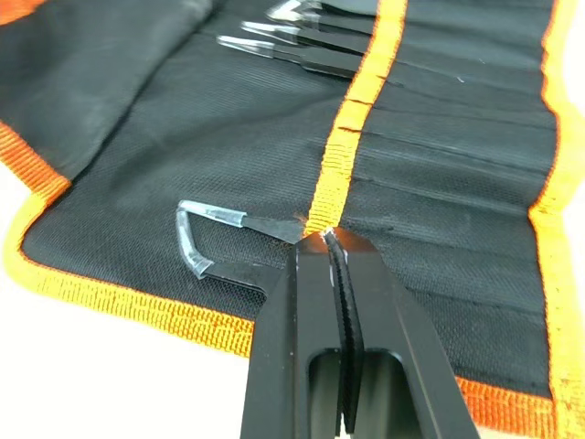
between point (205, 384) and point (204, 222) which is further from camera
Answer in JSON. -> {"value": "point (204, 222)"}
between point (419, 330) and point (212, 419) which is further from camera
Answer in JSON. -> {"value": "point (212, 419)"}
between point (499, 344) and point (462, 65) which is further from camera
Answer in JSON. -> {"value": "point (462, 65)"}
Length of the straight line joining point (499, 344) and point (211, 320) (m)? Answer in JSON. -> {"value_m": 0.074}
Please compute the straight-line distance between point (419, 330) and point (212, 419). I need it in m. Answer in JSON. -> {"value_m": 0.058}
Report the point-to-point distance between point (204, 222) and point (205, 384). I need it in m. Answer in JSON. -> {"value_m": 0.046}
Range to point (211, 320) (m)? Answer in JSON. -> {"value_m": 0.098}
